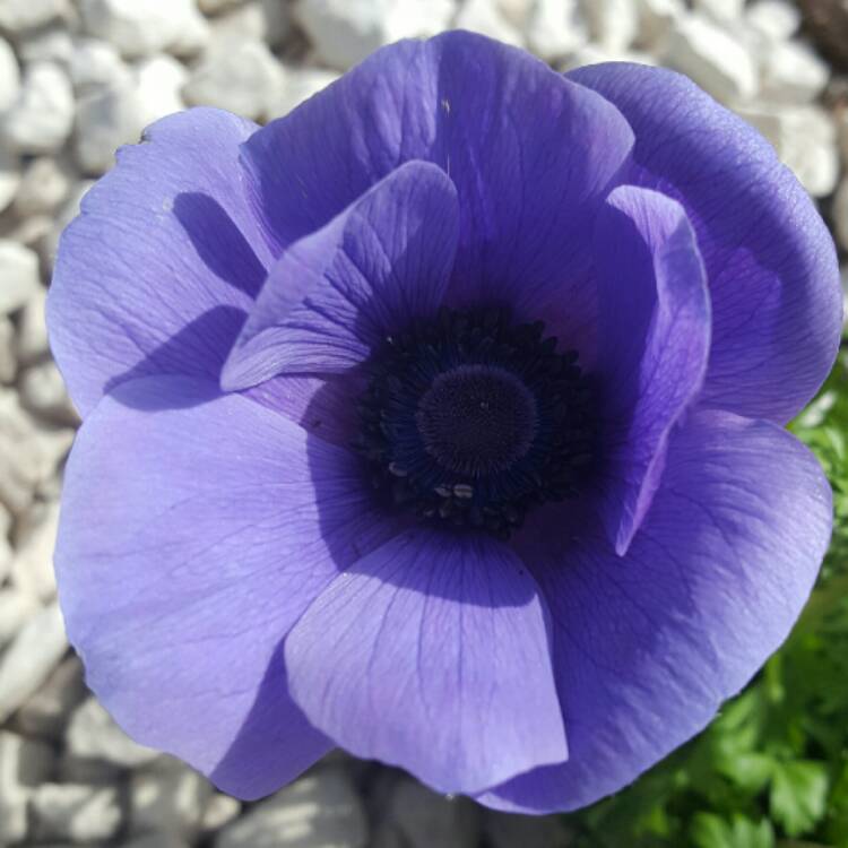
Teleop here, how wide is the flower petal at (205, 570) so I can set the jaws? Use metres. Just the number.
0.033
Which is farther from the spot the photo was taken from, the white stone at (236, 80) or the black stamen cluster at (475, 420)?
white stone
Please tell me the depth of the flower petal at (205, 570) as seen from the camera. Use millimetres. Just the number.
172
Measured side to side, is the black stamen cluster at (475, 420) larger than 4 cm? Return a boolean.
False
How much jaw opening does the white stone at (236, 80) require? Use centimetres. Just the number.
1.7
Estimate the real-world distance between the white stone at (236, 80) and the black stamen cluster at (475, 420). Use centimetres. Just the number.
11.7
